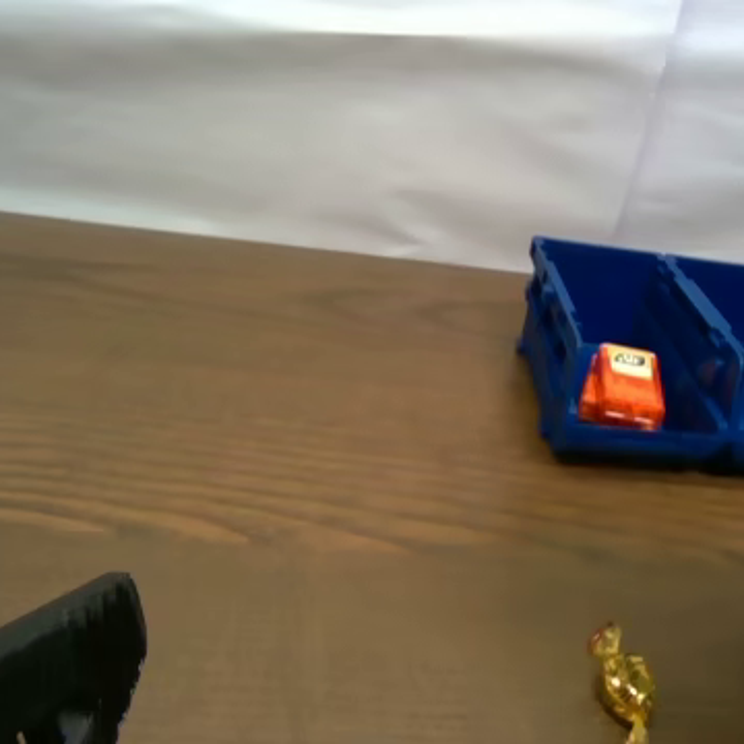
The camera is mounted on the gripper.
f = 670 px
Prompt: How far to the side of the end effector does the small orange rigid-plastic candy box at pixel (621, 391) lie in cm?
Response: 7.9 cm right

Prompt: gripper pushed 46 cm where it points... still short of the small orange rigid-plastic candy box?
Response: no

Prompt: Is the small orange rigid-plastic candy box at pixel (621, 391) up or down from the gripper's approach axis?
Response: down

